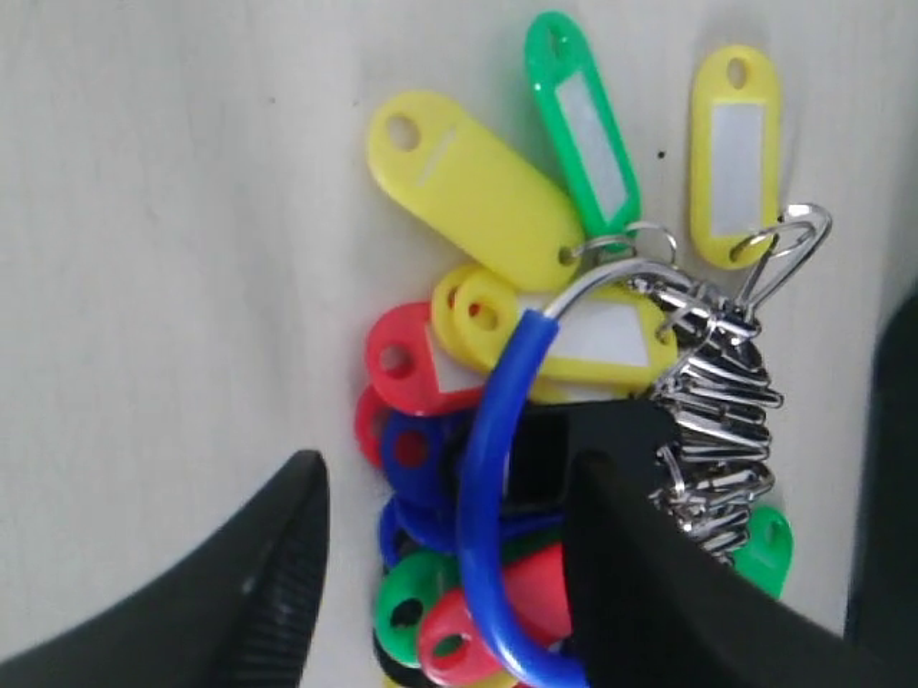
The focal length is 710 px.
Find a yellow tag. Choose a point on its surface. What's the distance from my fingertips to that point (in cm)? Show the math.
Where the fingertips would meet: at (453, 503), depth ≈ 12.0 cm
Yellow tag: at (445, 168), depth ≈ 12.5 cm
Forward = object depth - fingertip depth = 12.5 - 12.0 = 0.5 cm
Right of the fingertips ≈ -0.1 cm
Down from the fingertips ≈ -5.8 cm
Straight-line distance = sqrt(forward^2 + right^2 + down^2) = sqrt(0.5^2 + (-0.1)^2 + (-5.8)^2) = 5.8 cm
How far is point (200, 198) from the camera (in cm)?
11.6
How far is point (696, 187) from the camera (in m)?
0.155
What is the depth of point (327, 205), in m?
0.125
